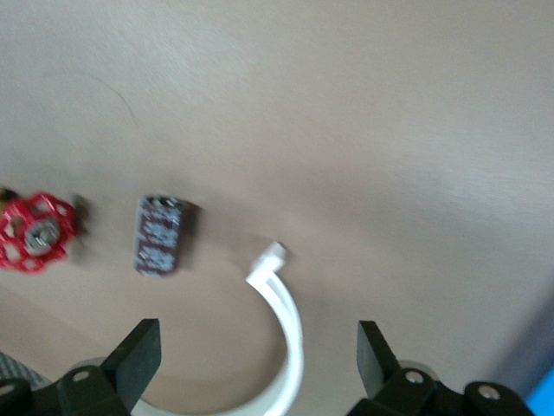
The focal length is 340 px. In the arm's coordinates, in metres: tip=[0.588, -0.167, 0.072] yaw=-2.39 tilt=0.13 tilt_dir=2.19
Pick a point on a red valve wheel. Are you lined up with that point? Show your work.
Red valve wheel: at (35, 232)
Going straight down, the gripper lands at: (264, 293)
Offset right in the image: about -0.135 m
Offset up in the image: about 0.044 m
Image right, in the arm's axes = (cos(yaw), sin(yaw)) = (cos(-2.39), sin(-2.39)) = (-0.731, -0.683)
Image up, in the arm's axes = (-sin(yaw), cos(yaw)) = (0.683, -0.731)
Move = offset right * image right + offset up * image up = -0.135 * (-0.731, -0.683) + 0.044 * (0.683, -0.731) = (0.129, 0.060) m
Goal = tip + move = (0.588, -0.167) + (0.129, 0.060) = (0.717, -0.107) m
Distance to move = sqrt(0.129^2 + 0.060^2) = 0.142 m
Lined up (within 0.02 m)? 0.142 >= 0.02, so no
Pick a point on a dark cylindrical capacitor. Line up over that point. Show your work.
Dark cylindrical capacitor: at (162, 235)
Going straight down, the gripper lands at: (264, 293)
Offset right in the image: about -0.061 m
Offset up in the image: about 0.040 m
Image right, in the arm's axes = (cos(yaw), sin(yaw)) = (cos(-2.39), sin(-2.39)) = (-0.731, -0.683)
Image up, in the arm's axes = (-sin(yaw), cos(yaw)) = (0.683, -0.731)
Move = offset right * image right + offset up * image up = -0.061 * (-0.731, -0.683) + 0.040 * (0.683, -0.731) = (0.072, 0.012) m
Goal = tip + move = (0.588, -0.167) + (0.072, 0.012) = (0.660, -0.155) m
Distance to move = sqrt(0.072^2 + 0.012^2) = 0.073 m
Lined up before the move (within 0.02 m)? 0.073 >= 0.02, so no
